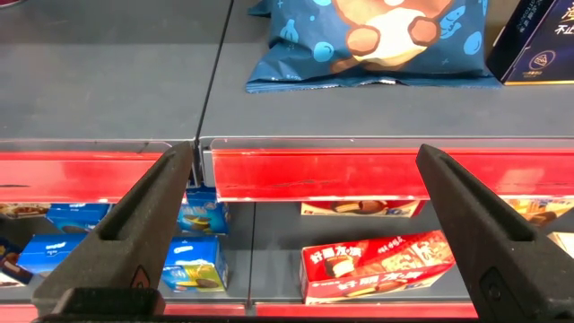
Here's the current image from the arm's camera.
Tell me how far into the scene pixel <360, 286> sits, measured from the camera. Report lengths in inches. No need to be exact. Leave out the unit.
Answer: 19
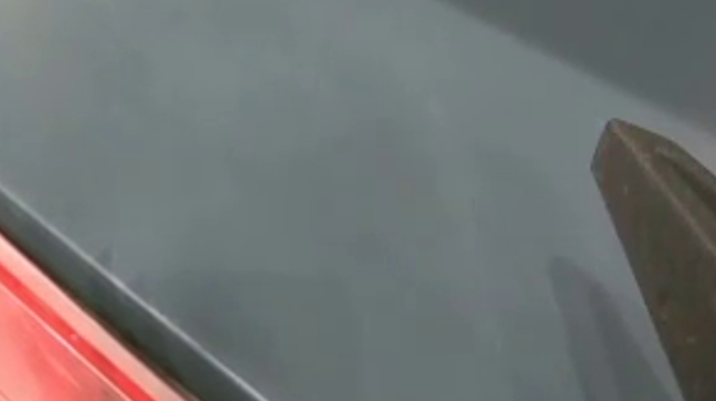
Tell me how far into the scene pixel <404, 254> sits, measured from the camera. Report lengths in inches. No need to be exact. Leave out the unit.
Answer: 8
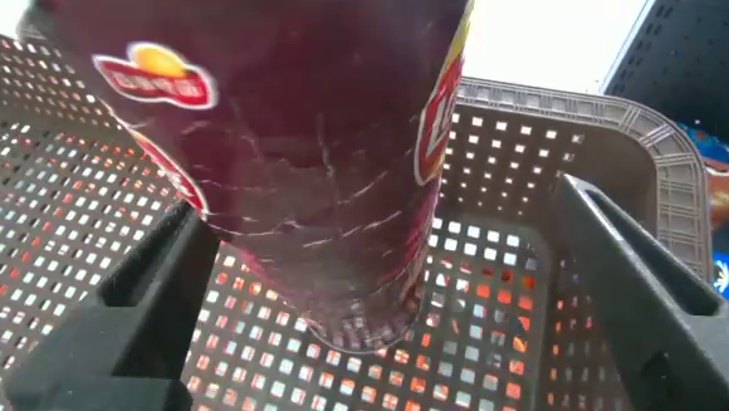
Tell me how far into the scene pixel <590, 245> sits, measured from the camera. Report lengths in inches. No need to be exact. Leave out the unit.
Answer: 4
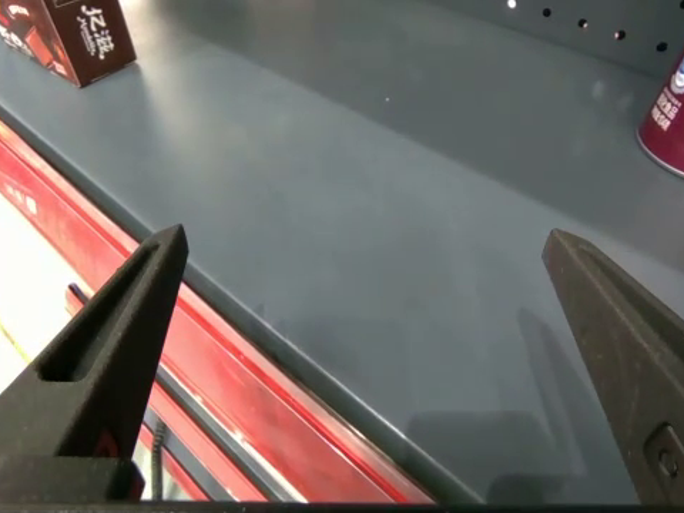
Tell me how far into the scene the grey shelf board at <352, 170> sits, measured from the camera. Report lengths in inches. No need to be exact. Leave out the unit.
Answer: 10
